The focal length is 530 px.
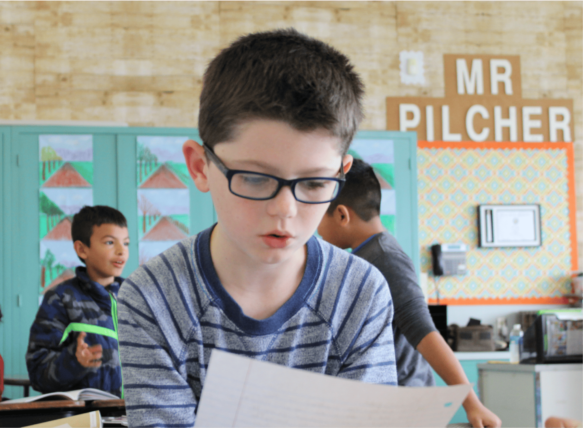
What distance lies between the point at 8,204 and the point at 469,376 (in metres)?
3.48

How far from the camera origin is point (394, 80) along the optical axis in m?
4.79

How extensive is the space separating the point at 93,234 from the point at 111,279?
0.79 ft

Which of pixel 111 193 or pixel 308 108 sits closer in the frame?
pixel 308 108

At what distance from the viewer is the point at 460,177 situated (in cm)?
477

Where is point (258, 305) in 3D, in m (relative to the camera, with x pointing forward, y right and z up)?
(0.82, -0.05, -0.14)

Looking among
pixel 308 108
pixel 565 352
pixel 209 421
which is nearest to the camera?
pixel 209 421

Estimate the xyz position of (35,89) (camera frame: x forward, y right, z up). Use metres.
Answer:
(4.38, -2.10, 1.02)

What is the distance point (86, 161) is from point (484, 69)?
11.7 feet

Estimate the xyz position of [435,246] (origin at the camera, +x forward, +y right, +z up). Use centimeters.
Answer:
(457, 123, -28)

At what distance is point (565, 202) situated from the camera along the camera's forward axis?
4.87 metres

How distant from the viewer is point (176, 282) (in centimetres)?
79

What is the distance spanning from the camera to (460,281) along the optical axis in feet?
15.3

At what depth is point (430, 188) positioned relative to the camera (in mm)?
4719

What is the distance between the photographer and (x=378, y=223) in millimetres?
1849

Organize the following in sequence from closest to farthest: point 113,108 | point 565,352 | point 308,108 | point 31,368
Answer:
point 308,108
point 31,368
point 565,352
point 113,108

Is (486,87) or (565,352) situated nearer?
(565,352)

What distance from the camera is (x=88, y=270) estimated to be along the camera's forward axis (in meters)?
2.34

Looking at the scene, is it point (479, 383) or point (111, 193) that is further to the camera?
point (111, 193)

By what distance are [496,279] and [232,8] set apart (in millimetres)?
3333

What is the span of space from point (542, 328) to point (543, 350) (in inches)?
5.1

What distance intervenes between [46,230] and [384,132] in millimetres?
2525

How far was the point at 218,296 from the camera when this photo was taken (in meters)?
0.79
